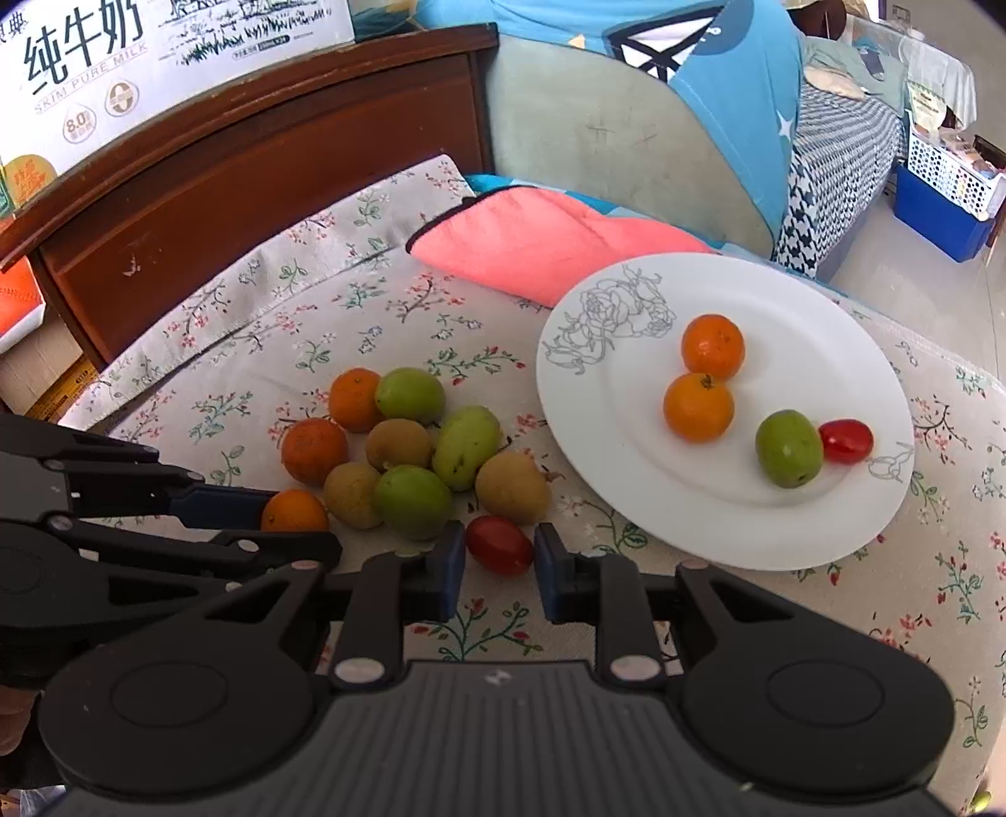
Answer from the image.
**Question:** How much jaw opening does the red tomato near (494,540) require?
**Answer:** 2.6 cm.

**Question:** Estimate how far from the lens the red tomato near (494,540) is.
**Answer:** 16.2 cm.

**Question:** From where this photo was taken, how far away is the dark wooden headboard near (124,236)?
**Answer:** 25.2 cm.

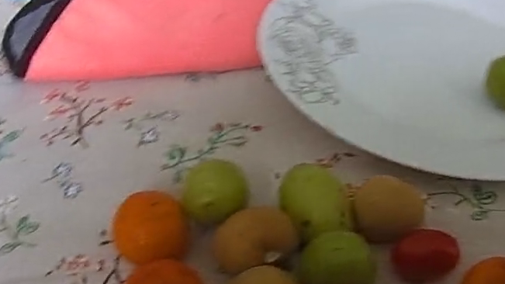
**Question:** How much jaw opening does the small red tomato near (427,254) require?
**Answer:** 2.7 cm.

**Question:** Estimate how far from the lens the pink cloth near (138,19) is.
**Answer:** 31.1 cm.

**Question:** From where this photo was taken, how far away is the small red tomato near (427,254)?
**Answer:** 21.7 cm.

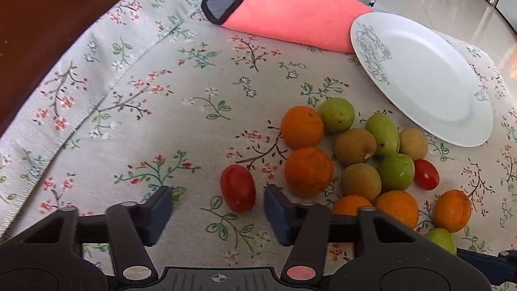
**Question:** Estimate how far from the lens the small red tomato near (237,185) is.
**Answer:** 16.3 cm.

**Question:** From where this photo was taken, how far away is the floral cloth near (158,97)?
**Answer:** 22.8 cm.

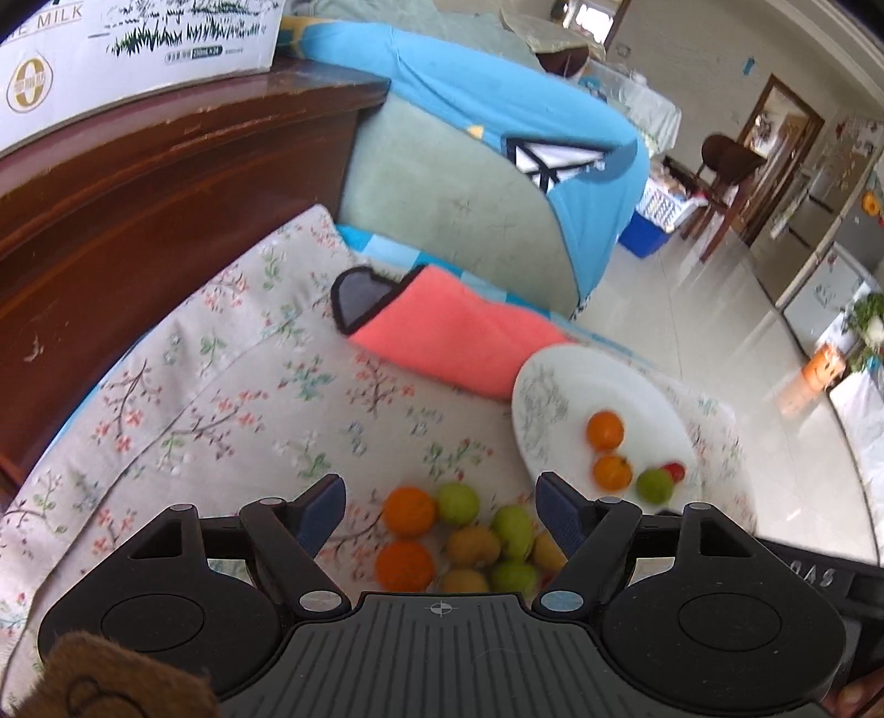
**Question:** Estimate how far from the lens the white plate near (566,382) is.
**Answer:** 35.6 cm.

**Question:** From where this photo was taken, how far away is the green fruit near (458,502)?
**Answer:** 23.4 cm.

